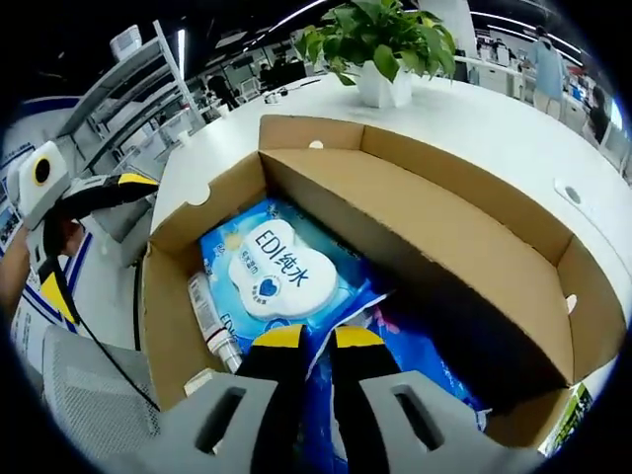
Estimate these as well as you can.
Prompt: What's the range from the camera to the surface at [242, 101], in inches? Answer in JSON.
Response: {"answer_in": 159.4}

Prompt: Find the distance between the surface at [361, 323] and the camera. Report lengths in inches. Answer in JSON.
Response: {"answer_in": 4.4}

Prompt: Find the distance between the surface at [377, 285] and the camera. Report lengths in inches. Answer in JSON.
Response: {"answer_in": 4.6}

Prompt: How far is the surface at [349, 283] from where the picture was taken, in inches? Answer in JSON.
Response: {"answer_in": 5.3}

